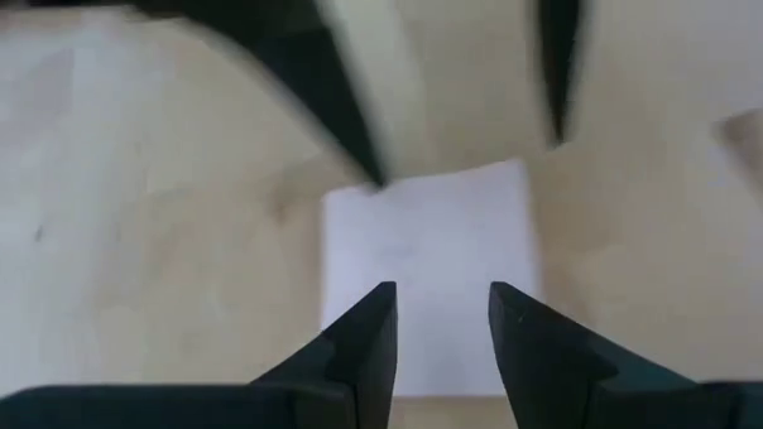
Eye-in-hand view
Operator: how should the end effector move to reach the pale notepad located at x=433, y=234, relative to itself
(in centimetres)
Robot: 0.1 cm to the left, 0.4 cm up, 4.2 cm forward
